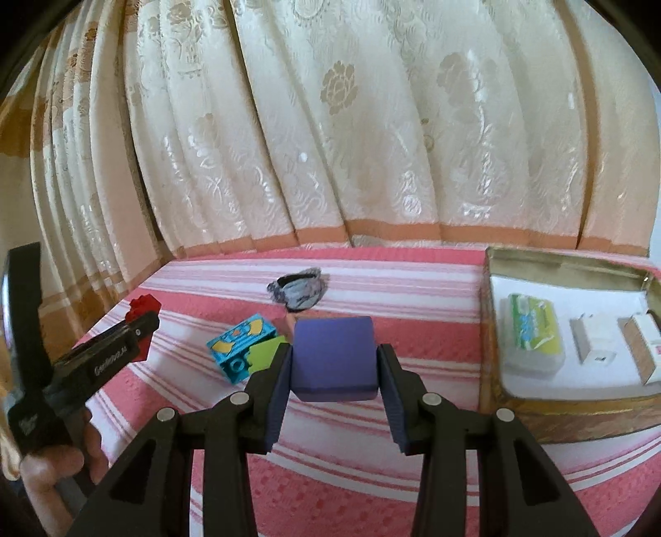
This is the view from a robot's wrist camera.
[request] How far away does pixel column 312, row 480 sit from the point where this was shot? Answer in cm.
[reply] 12.9 centimeters.
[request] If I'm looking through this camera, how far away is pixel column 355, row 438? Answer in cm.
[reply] 15.4 centimeters.
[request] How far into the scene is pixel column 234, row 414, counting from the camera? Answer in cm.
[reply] 6.8 centimeters.
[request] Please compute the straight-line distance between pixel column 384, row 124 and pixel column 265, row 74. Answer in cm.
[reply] 19.3 centimeters.
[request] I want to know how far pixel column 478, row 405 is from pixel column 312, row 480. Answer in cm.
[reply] 12.9 centimeters.
